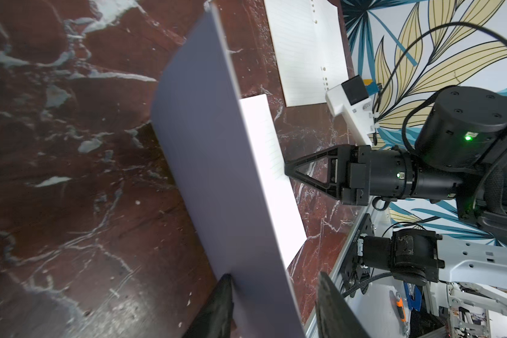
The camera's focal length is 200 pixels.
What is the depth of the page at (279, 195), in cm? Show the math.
Actual size ≈ 21.4 cm
Edge pixels: (252, 96), (296, 254)
Size in pixels = √((296 − 252)² + (254 − 96)²) = 164 px
Depth = focal length × actual size ÷ size in pixels = 200 × 21.4 ÷ 164 = 26.1 cm
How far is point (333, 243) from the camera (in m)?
0.392
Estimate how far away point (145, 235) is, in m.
0.158
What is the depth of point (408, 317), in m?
0.738
